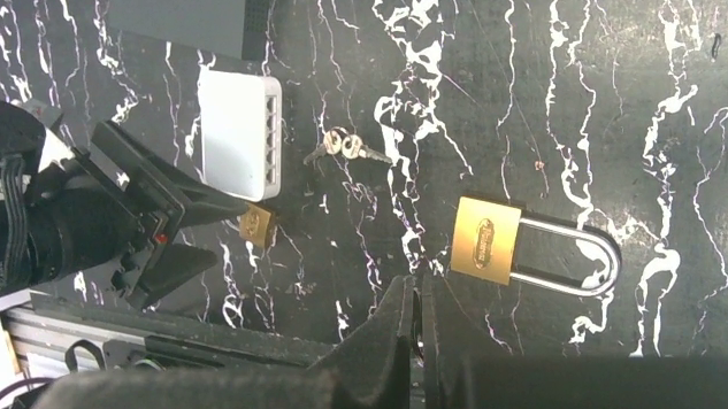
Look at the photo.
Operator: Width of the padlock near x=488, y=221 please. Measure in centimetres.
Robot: 4.6 centimetres
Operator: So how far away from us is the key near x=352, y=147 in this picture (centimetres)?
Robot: Its depth is about 39.4 centimetres.
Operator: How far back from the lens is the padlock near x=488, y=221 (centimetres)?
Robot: 34.7 centimetres or so.
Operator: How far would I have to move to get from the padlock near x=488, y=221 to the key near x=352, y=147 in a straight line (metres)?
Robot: Best guess: 0.126 metres.
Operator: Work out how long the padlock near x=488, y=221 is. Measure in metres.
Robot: Roughly 0.114 metres.
